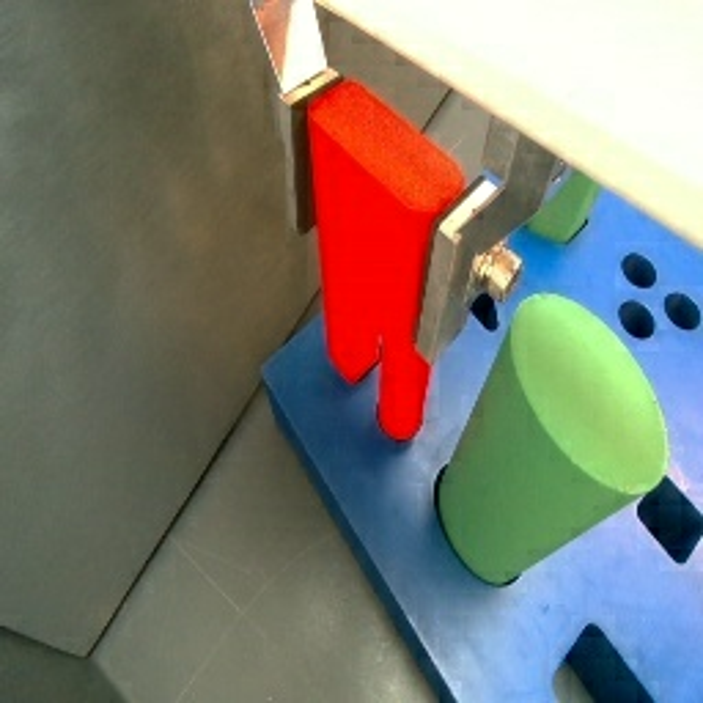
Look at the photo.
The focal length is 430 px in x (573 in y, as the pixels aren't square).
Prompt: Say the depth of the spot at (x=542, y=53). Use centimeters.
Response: I'd say 6.8 cm.

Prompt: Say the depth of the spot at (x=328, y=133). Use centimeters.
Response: I'd say 12.8 cm.

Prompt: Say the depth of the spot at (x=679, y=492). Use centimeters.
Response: I'd say 19.3 cm.

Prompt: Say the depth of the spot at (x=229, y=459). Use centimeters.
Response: I'd say 25.2 cm.

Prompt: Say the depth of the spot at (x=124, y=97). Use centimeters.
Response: I'd say 21.3 cm.

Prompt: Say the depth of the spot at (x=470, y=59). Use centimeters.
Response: I'd say 7.5 cm.

